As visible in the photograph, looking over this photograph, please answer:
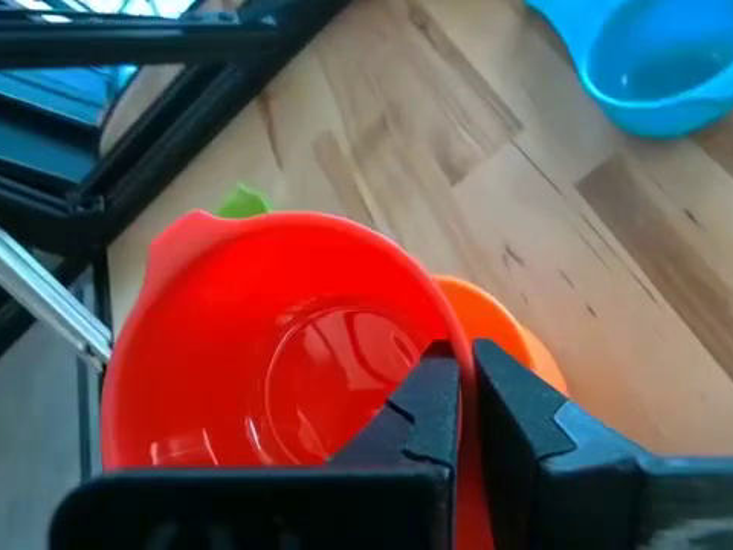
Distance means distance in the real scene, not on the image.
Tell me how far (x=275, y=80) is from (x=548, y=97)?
0.22 metres

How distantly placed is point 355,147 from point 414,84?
49mm

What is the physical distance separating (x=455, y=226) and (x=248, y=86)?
21.9 cm

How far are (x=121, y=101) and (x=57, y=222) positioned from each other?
0.16m

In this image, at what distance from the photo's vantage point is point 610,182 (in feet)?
0.63

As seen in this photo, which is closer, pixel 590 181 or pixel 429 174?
pixel 590 181

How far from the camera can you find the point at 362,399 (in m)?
0.14

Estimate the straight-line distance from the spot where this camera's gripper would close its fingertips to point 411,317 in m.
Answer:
0.02

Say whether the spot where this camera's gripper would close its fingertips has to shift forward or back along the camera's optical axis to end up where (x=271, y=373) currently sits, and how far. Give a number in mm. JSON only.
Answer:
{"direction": "forward", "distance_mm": 33}

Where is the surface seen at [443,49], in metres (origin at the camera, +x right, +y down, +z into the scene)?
(0.043, -0.125, 0.272)

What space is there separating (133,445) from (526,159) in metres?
0.18

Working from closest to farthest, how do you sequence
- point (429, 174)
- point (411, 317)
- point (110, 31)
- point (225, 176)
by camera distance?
point (411, 317)
point (429, 174)
point (110, 31)
point (225, 176)

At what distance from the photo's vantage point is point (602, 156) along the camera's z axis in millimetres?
197

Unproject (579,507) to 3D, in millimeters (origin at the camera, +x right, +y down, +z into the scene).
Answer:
(21, 23, 46)

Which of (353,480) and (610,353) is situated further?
(610,353)

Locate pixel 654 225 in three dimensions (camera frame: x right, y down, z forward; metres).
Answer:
(0.109, -0.019, 0.176)

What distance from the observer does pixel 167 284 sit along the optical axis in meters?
0.12

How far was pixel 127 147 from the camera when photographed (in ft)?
1.40

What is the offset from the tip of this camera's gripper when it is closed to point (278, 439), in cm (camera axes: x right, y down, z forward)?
(-4.5, 2.6, 3.1)

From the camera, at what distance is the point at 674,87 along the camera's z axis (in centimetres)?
18.2

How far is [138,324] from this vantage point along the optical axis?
121mm

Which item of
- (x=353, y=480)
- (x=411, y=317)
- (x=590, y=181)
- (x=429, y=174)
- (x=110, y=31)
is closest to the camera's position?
(x=353, y=480)

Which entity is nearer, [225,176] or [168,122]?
[225,176]

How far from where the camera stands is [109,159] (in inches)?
17.23

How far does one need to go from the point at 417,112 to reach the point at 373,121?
31mm

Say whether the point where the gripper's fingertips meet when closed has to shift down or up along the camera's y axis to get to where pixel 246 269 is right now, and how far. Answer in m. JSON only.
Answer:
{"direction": "up", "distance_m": 0.020}

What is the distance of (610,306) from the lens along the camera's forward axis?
178 millimetres
